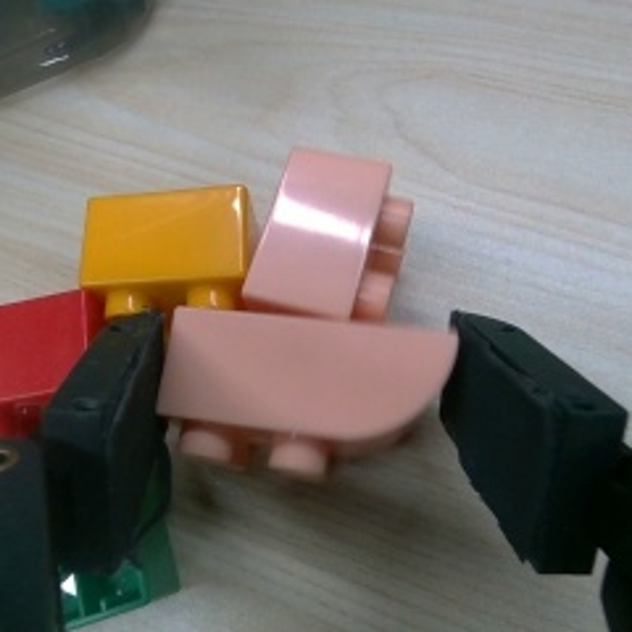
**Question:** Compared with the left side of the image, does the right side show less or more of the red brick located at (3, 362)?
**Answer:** less

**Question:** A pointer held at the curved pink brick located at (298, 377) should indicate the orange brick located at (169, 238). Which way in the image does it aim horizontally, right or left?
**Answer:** left

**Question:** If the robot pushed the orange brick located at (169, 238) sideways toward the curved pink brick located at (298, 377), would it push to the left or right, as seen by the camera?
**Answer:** right

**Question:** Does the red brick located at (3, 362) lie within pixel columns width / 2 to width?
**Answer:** no

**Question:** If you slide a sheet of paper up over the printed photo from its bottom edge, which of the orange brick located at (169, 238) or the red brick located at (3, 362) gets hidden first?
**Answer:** the red brick

